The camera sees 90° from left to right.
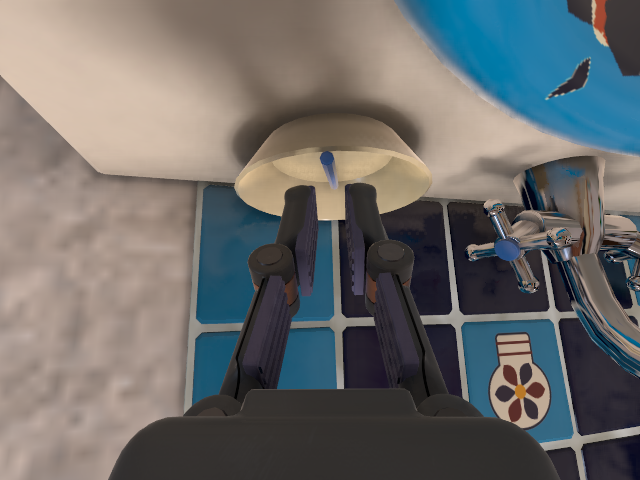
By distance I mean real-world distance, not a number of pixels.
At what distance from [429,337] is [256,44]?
0.226m

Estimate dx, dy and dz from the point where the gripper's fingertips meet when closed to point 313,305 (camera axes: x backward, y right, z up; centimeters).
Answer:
(-9.3, -0.9, -5.3)

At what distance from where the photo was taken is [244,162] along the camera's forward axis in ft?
0.666

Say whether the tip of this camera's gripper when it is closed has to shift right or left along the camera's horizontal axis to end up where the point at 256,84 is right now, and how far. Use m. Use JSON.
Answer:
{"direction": "left", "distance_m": 0.031}

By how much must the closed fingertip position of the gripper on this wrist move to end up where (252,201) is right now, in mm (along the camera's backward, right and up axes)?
(-64, -47, 18)

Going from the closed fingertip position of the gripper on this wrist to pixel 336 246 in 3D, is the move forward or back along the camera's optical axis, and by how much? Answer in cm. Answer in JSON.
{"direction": "forward", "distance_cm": 10.9}

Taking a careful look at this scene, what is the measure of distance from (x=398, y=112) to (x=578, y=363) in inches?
11.06

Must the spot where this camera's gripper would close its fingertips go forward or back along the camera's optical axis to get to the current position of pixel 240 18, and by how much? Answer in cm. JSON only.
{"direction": "back", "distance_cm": 3.4}

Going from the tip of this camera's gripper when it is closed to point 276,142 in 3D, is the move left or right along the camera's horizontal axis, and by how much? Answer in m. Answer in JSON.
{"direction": "left", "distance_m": 0.025}

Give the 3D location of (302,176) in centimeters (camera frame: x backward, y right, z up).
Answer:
(-21.7, -1.2, 4.3)

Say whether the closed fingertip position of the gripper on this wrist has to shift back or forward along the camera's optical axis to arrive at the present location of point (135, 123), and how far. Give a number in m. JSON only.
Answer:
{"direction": "forward", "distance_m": 0.022}

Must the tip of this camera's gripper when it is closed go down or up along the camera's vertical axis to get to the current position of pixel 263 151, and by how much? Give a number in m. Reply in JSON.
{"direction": "up", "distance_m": 0.036}

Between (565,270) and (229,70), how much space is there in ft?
0.765

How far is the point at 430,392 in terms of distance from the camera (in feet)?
0.247

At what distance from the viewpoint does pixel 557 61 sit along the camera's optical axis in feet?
0.353

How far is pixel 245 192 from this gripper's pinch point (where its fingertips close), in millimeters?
74

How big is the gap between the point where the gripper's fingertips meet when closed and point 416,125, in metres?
0.076

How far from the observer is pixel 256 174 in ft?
0.607

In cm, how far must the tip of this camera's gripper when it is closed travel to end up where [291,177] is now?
9.1

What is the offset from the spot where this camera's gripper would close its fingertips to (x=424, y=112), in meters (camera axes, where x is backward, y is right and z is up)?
(-0.018, 0.046, 0.056)
